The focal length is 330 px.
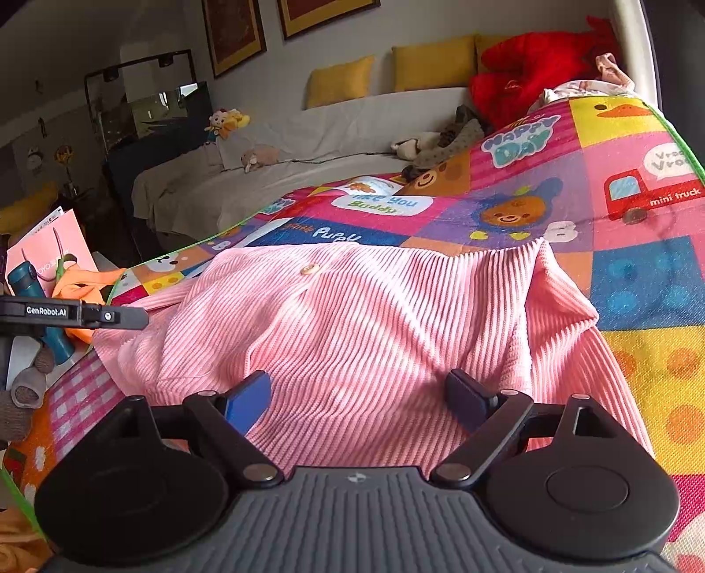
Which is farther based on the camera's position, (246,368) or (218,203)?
(218,203)

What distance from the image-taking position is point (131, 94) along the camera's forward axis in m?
1.880

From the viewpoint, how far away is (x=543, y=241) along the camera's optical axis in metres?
0.192

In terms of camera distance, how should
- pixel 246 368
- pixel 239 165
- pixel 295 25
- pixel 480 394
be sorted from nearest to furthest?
1. pixel 480 394
2. pixel 246 368
3. pixel 295 25
4. pixel 239 165

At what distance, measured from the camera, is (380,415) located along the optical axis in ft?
0.479

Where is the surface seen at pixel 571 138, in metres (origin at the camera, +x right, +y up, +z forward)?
(0.300, 0.223, 0.348)

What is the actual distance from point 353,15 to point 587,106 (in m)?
1.535

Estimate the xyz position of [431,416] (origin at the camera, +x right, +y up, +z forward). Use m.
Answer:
(0.034, -0.054, 0.141)

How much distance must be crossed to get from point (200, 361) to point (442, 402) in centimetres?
13.9

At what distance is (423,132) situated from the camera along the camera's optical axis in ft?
3.613

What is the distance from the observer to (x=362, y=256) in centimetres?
22.7

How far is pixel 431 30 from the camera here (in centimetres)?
110.3

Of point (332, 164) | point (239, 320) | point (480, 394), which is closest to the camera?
point (480, 394)

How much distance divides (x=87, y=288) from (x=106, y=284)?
0.353 feet

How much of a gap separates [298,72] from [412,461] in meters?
2.131

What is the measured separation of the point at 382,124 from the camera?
4.212ft

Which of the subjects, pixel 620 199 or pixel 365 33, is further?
pixel 365 33

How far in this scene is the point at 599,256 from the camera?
224mm

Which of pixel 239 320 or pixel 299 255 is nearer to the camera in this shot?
pixel 239 320

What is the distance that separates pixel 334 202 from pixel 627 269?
0.407 meters

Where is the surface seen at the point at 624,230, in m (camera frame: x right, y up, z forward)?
(0.246, 0.062, 0.224)

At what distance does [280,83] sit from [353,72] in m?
0.647

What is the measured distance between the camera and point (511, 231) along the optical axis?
0.329 m
